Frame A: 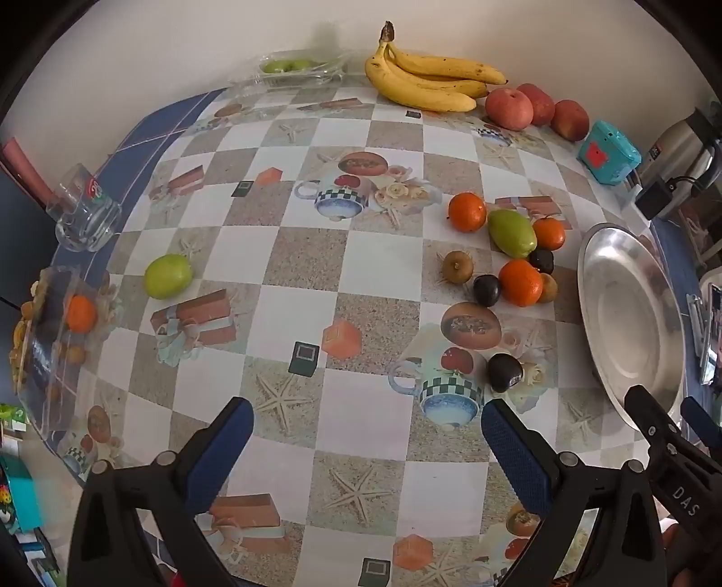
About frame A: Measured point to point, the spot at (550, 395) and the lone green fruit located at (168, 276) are thirty-four centimetres apart.
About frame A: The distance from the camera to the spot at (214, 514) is sixteen centimetres.
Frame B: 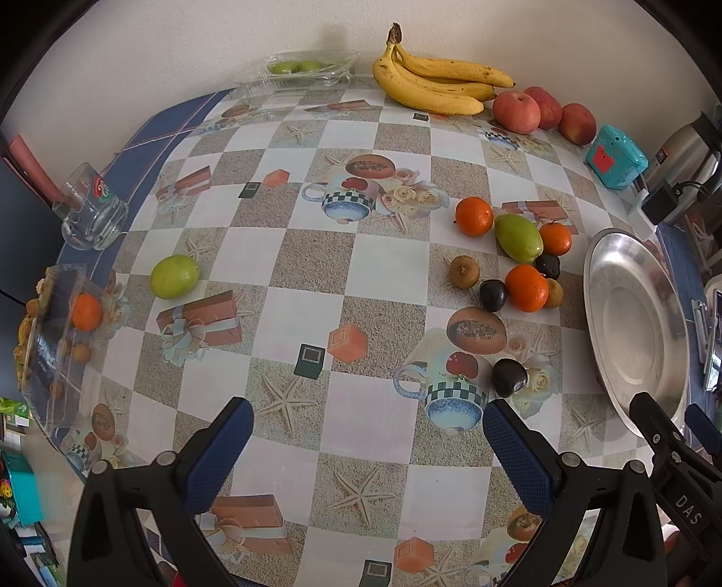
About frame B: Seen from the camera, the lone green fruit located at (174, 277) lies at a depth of twenty centimetres.
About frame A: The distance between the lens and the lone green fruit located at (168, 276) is nineteen centimetres.
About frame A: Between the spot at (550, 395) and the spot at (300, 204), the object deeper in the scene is the spot at (300, 204).
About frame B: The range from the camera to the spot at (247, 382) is twenty centimetres.
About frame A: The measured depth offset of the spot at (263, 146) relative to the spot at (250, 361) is eight centimetres.
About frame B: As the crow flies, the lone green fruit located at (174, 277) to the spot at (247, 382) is eleven centimetres.
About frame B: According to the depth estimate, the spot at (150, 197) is twenty-seven centimetres from the camera.
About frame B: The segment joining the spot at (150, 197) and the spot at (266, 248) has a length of twenty-four centimetres.
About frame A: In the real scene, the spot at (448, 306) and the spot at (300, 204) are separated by seventeen centimetres, point to point.
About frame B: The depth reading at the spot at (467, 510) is sixteen centimetres.
